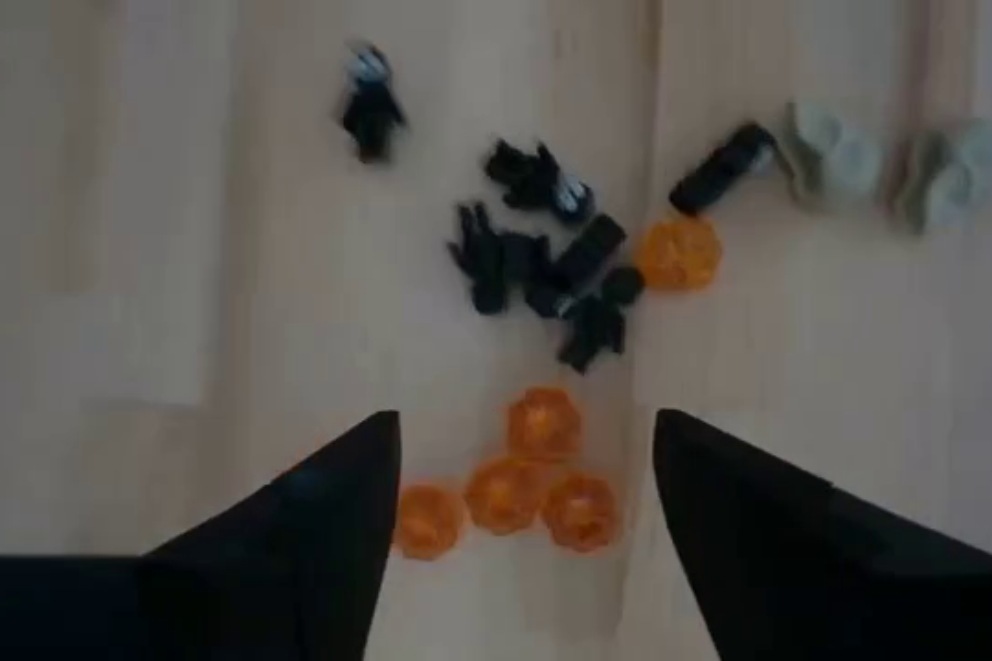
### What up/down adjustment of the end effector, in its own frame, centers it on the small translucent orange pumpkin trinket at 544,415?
You'd move 3.2 cm down.

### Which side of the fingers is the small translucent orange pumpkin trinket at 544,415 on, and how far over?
Around 1.5 cm right.

